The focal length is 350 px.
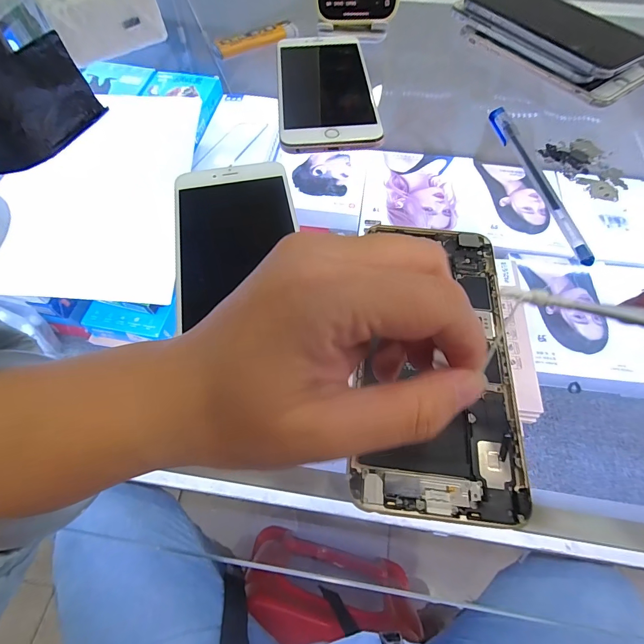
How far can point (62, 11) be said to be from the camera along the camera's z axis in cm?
28.0

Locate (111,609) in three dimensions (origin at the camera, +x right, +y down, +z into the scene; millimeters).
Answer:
(-229, 313, 380)

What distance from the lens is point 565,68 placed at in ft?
0.943

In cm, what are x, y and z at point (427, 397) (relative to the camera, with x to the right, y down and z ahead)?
(3.1, 2.2, 10.2)

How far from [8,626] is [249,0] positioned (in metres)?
1.385

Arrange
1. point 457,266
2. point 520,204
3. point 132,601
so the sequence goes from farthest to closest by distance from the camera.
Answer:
1. point 520,204
2. point 132,601
3. point 457,266

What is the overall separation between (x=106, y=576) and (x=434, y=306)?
50.0 cm

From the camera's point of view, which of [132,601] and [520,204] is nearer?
[132,601]

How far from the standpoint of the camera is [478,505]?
0.148 m

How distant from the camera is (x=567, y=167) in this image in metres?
0.254

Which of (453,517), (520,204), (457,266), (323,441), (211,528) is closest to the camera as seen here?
(323,441)

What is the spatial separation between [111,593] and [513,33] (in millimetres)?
688

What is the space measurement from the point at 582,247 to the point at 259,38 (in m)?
0.327

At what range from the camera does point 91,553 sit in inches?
15.84

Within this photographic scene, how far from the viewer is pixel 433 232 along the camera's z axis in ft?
0.708

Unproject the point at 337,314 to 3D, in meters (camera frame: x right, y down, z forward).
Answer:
(0.004, -0.002, 0.089)

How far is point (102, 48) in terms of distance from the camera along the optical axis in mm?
309

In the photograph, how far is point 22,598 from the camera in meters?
0.841

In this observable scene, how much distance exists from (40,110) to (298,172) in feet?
1.183

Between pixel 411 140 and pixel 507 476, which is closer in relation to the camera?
pixel 507 476

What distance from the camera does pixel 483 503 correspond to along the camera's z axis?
148 millimetres

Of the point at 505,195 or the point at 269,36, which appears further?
the point at 505,195
